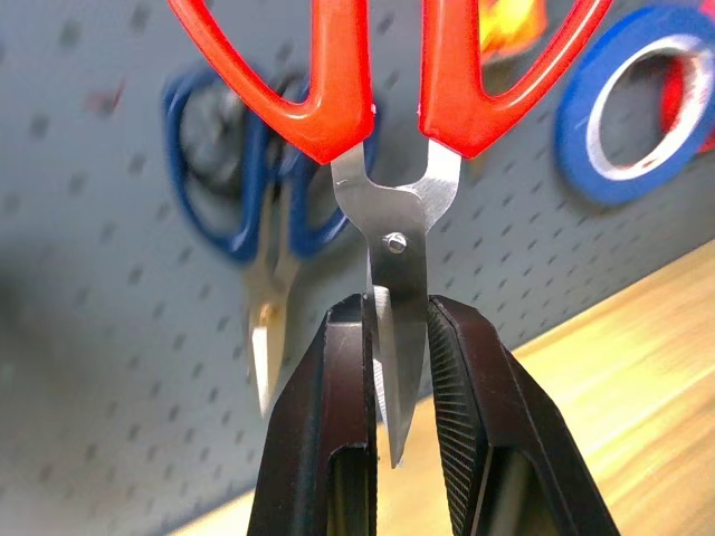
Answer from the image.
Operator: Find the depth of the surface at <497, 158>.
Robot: around 0.27 meters
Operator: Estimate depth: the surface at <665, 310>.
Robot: around 0.38 meters
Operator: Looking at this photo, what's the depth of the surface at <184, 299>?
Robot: around 0.23 meters
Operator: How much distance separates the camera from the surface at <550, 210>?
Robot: around 0.32 meters
